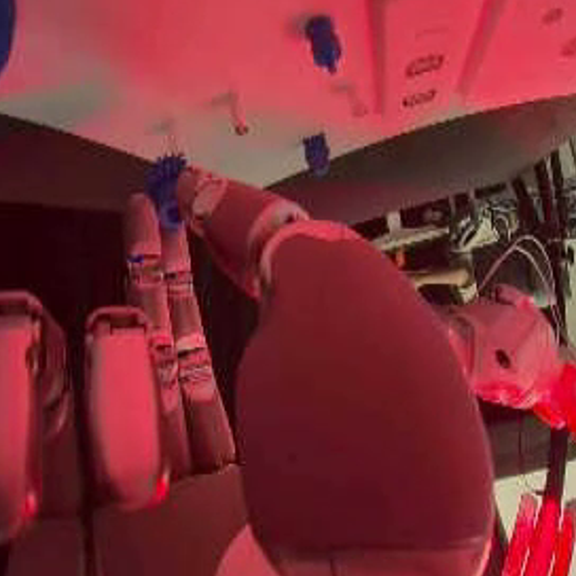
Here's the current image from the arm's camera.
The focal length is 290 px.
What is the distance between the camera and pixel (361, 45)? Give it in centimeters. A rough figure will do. 13
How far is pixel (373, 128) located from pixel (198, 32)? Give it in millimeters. 174
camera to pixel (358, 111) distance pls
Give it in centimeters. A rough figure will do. 17
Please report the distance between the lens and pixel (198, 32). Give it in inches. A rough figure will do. 4
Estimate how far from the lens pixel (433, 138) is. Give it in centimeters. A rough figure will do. 28
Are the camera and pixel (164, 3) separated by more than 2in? Yes
